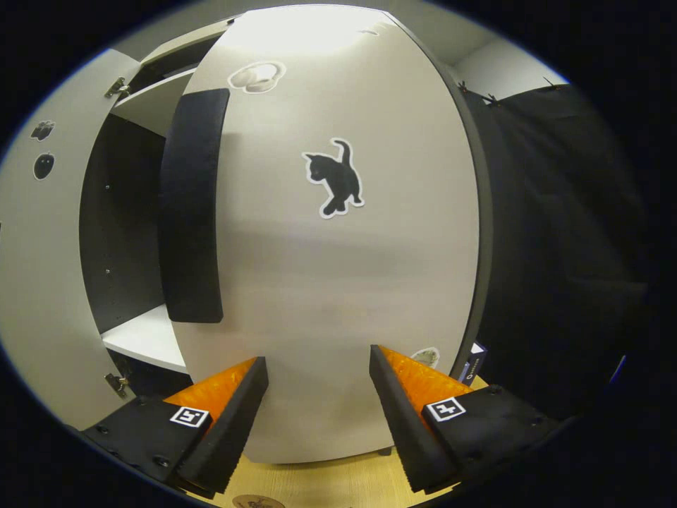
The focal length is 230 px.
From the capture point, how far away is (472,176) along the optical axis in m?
0.179

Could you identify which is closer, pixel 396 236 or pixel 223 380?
pixel 223 380

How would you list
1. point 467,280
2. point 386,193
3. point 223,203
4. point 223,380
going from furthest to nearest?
point 467,280 > point 386,193 > point 223,203 > point 223,380

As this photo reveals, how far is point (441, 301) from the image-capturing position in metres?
0.187

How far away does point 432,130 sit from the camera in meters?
0.163

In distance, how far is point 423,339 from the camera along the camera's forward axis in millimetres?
189

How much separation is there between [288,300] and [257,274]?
0.030 meters

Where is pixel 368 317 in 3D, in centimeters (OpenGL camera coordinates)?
(2.5, -5.7, -17.0)

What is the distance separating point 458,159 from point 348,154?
0.113 meters

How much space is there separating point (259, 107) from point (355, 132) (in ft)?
0.252

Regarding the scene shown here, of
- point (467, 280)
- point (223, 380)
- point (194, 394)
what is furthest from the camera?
point (467, 280)

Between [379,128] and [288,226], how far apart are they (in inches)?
4.55

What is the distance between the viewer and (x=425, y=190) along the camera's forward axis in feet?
0.548

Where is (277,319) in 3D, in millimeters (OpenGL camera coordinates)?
(-44, -55, -153)

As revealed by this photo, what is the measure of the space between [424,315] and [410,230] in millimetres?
86

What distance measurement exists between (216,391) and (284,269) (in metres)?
0.100

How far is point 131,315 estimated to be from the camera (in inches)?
9.55

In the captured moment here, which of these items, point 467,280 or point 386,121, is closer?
point 386,121

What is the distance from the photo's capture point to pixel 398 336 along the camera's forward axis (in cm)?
18.0

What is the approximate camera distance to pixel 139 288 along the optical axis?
0.277 meters

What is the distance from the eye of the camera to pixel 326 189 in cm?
14.8

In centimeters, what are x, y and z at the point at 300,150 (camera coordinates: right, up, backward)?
(-2.5, 8.2, -13.9)

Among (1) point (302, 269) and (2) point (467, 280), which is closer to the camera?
(1) point (302, 269)
